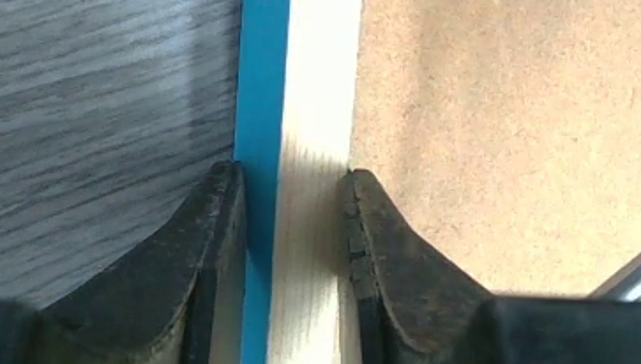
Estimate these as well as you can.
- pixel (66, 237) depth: 5.5 in
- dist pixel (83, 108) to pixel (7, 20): 0.8 in
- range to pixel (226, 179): 5.3 in
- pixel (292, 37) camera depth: 5.2 in
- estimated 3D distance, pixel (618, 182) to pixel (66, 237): 5.3 in
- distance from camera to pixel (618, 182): 7.7 in
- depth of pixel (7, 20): 4.9 in
